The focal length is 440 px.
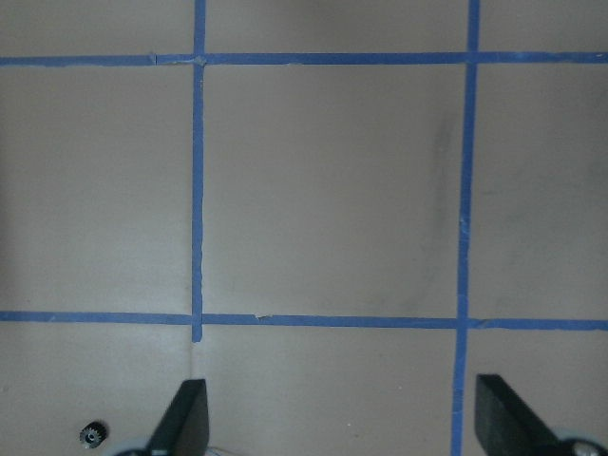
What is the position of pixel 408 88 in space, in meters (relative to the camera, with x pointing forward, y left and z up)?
(0.393, -0.091, 0.124)

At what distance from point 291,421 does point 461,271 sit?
0.213 meters

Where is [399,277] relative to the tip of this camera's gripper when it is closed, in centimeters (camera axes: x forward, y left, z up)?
(24.5, -7.4, 1.2)

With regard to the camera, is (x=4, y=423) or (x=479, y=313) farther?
(x=4, y=423)

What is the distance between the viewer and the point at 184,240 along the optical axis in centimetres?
41.1

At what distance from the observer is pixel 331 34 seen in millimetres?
393

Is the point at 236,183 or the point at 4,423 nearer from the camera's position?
the point at 236,183

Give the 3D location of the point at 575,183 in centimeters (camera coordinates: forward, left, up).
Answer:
(39.3, -24.0, 3.9)

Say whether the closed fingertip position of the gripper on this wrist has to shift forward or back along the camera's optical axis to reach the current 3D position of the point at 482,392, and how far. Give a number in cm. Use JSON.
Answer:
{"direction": "back", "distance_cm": 2.1}

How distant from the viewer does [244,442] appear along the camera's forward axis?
1.388 ft

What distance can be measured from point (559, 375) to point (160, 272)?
38.2 centimetres

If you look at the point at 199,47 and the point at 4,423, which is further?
the point at 4,423

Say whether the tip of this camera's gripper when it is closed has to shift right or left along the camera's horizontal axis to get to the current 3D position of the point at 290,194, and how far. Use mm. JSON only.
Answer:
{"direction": "left", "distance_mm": 26}

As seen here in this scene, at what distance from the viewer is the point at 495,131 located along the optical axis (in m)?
0.393

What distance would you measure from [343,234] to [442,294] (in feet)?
0.349

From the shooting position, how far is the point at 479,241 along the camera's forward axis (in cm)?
40.0

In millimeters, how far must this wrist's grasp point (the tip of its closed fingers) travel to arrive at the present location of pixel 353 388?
273

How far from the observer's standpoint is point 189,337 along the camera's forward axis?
41.8cm

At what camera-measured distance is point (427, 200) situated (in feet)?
1.311

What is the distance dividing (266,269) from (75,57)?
0.858 feet

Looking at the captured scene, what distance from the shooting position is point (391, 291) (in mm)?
407

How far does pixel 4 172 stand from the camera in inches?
16.30

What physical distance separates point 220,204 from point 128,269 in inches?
4.22

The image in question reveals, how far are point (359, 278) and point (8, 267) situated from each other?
0.334m

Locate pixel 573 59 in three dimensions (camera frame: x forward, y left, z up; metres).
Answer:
(0.385, -0.234, 0.148)
